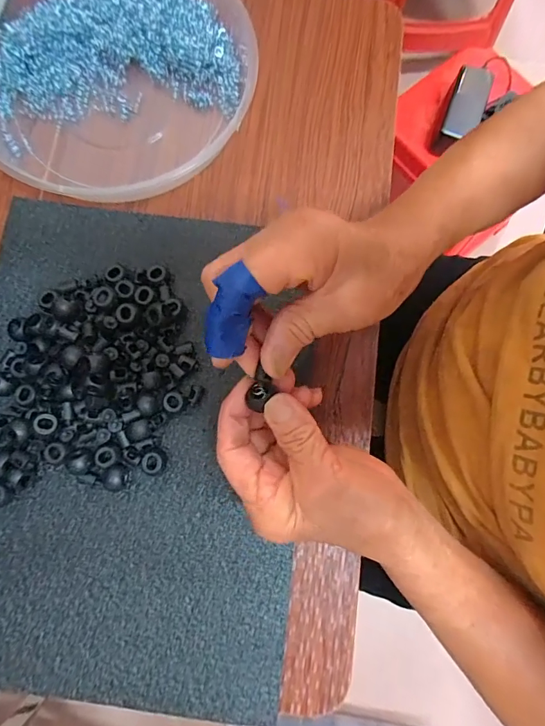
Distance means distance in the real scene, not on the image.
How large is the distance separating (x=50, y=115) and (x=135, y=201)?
0.112m

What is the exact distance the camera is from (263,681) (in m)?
0.264

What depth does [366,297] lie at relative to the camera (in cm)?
19.2

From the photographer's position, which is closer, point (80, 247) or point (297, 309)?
point (297, 309)

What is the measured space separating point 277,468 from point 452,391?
0.168 metres

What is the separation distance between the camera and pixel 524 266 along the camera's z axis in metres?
0.319

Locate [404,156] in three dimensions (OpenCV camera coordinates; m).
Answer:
(0.220, -0.347, 0.658)

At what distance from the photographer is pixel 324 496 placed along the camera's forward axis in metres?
0.202

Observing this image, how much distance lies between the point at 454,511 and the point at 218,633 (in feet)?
0.620

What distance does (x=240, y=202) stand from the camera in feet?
1.059

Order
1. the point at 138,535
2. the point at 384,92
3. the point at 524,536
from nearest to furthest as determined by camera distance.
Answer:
the point at 524,536 → the point at 138,535 → the point at 384,92

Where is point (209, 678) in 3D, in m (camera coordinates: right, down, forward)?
(-0.040, 0.201, 0.262)

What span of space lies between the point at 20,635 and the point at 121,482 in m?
0.116

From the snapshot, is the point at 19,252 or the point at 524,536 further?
the point at 19,252

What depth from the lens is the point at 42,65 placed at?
32.4 cm

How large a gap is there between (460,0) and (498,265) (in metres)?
1.126

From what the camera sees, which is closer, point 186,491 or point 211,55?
point 186,491

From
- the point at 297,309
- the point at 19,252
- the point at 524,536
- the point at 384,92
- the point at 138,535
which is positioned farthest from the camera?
the point at 384,92

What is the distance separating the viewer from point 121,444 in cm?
27.7

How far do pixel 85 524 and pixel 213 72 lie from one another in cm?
37.0

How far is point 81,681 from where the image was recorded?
0.262 m

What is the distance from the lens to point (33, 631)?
0.267 metres

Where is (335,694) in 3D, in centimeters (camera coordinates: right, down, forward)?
(4.1, 21.8, 27.2)
